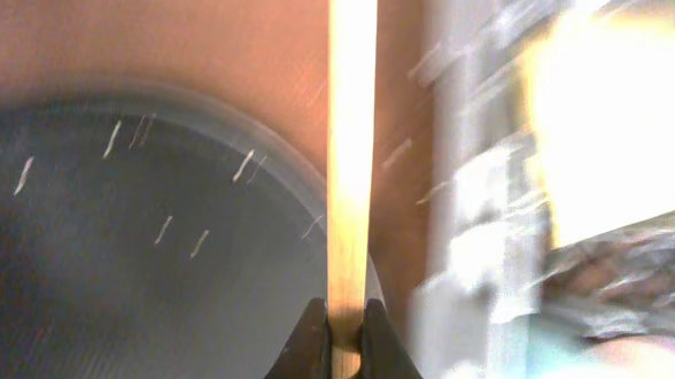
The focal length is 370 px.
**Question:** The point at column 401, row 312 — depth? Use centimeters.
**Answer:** 23.6 cm

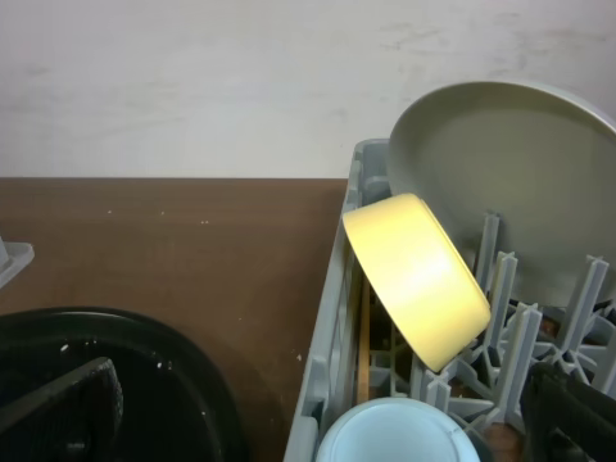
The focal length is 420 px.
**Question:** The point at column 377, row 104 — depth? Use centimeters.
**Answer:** 57.0 cm

